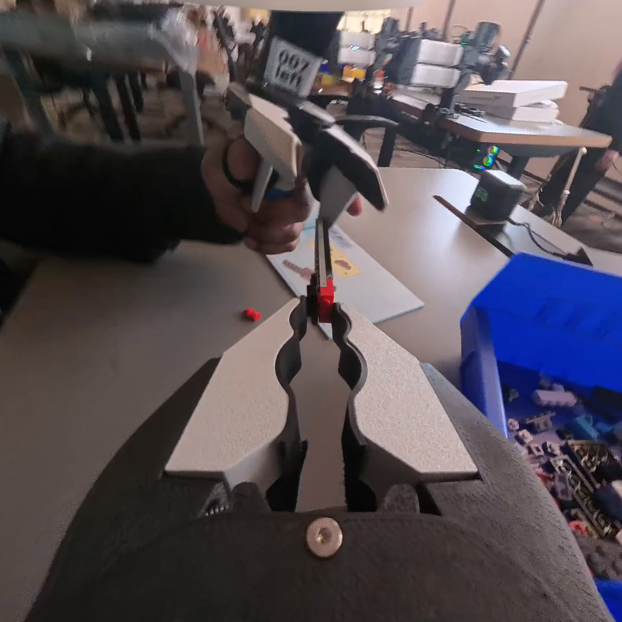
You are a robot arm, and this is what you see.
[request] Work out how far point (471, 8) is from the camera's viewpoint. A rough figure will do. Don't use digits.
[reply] Three hundred eighty centimetres.
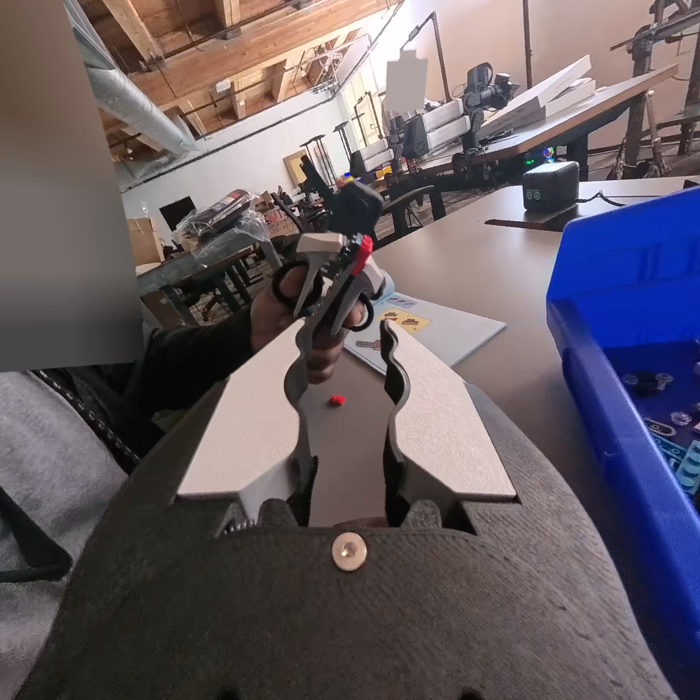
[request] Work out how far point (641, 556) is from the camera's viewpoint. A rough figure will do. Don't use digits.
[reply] Eleven centimetres.
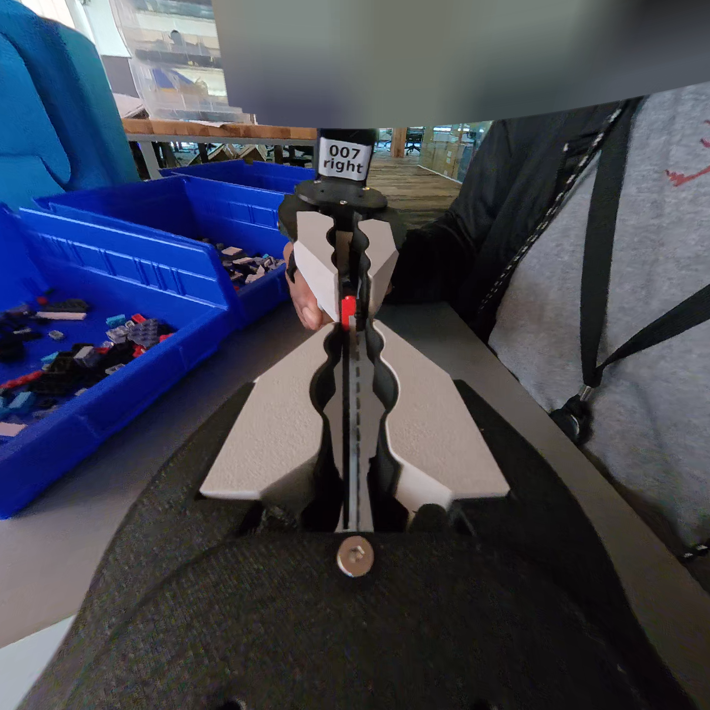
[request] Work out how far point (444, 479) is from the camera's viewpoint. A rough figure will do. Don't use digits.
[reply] Seven centimetres.
